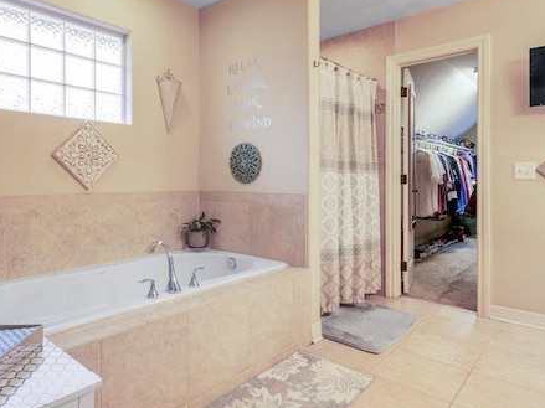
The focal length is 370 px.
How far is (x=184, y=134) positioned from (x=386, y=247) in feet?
6.84

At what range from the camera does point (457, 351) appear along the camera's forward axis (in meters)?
2.52

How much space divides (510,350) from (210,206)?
2279mm

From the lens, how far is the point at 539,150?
9.42ft

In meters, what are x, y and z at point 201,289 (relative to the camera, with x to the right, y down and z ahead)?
(-0.39, 0.46, 1.99)

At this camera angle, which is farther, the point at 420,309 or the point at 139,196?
the point at 420,309

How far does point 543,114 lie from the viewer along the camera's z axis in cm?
284

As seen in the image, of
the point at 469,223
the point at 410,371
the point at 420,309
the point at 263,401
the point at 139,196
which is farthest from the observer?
the point at 469,223

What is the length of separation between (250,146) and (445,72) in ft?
10.1

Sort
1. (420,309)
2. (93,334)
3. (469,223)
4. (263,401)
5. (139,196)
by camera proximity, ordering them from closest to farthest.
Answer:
(93,334) < (263,401) < (139,196) < (420,309) < (469,223)

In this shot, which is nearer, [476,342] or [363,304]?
[476,342]

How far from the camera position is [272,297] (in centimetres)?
223

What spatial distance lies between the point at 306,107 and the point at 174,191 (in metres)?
1.24

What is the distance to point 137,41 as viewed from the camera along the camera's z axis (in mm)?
2599

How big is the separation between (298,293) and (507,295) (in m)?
1.75

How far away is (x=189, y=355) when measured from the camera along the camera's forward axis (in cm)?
174

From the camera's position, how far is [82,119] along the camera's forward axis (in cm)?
229

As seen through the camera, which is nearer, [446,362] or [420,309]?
[446,362]

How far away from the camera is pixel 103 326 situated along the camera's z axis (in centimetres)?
149

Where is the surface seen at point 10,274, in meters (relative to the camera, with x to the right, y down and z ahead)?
(-1.52, 0.41, 1.99)

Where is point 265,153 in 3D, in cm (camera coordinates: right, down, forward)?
(-6, -38, 270)

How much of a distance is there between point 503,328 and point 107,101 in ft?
10.9

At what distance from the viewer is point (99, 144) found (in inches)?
93.7
